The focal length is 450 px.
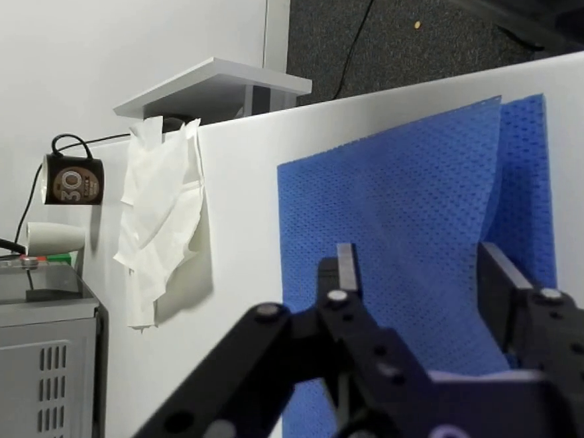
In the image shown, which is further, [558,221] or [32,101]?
[32,101]

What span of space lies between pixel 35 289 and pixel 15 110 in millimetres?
941

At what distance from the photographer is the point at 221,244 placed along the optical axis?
0.422 m

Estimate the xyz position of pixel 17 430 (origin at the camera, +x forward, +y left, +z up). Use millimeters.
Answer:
(736, 420, -326)

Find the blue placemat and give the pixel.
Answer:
[400,189]

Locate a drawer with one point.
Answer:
[220,87]

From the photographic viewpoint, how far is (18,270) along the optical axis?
3.261 feet

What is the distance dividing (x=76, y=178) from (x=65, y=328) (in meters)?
0.258

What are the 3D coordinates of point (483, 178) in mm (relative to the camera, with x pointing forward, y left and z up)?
(176, -77, 16)

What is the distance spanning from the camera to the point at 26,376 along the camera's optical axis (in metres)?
0.735

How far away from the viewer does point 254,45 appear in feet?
6.467

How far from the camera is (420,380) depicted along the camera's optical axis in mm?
85

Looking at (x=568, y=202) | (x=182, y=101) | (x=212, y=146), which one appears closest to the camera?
(x=568, y=202)

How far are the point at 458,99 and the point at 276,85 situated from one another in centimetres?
49.0

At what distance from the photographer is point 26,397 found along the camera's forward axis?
2.421 ft

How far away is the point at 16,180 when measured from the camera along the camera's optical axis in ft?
5.108

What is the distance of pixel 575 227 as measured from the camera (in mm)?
160

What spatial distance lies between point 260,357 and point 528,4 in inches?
35.89

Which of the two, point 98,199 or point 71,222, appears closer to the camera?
point 98,199
